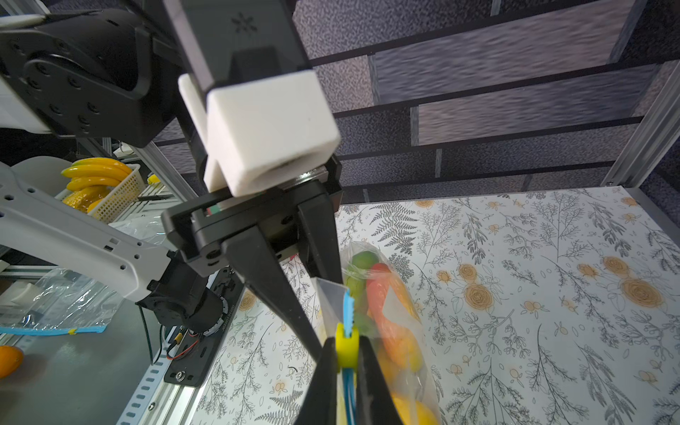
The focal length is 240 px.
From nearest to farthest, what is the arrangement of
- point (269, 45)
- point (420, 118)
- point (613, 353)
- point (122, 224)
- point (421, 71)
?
point (269, 45) < point (613, 353) < point (421, 71) < point (420, 118) < point (122, 224)

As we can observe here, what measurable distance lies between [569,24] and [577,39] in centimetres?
2.6

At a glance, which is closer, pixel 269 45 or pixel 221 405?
pixel 269 45

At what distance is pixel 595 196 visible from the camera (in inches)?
17.19

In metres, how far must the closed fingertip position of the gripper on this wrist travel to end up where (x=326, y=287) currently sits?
0.034

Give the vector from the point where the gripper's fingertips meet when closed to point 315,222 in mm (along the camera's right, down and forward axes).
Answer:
(-16, -47, 39)

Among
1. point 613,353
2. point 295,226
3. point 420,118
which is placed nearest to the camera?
point 295,226

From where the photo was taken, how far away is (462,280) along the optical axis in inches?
15.37

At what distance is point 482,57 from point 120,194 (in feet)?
3.639

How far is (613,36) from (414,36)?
0.908 ft

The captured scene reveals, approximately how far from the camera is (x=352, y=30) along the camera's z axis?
36.8cm

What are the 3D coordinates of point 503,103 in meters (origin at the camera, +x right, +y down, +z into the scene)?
(0.279, -0.180, 0.415)

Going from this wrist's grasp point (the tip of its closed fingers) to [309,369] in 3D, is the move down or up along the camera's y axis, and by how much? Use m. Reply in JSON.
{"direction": "down", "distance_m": 0.164}

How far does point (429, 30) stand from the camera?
1.171 ft

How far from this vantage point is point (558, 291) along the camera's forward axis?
34.9 cm

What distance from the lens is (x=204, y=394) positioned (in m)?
0.362

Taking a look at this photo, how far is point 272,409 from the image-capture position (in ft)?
1.083

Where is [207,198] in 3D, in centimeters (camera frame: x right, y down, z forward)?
(-7.1, -0.8, 12.4)

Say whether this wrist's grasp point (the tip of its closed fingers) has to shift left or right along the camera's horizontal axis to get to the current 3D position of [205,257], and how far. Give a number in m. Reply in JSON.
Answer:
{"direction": "left", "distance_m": 0.073}

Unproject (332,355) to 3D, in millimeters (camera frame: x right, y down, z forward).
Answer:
(-4, 45, 80)

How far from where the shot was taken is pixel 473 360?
1.040ft

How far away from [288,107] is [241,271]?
83mm

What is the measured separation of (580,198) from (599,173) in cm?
11.0

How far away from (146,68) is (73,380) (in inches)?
23.02

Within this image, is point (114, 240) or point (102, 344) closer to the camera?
point (114, 240)

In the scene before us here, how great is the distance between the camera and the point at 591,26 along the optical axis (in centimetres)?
33.2

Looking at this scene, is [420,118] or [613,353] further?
[420,118]
